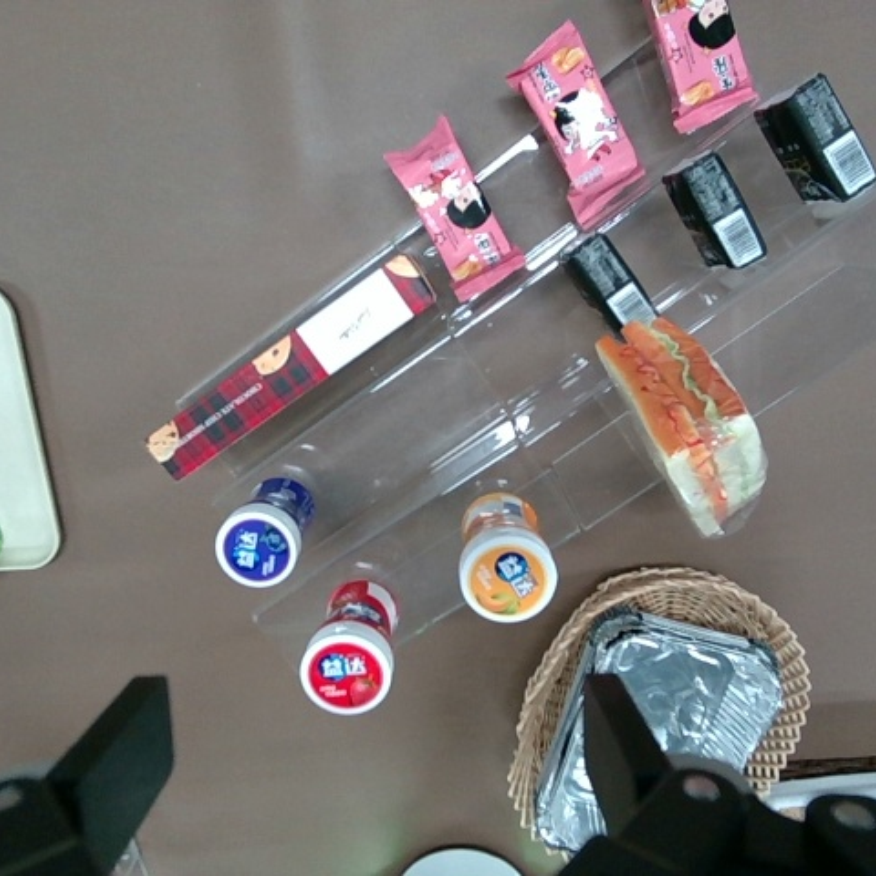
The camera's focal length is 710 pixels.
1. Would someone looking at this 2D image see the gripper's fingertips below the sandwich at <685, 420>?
yes
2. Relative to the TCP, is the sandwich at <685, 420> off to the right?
yes
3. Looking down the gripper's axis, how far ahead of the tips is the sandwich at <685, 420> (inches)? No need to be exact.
8
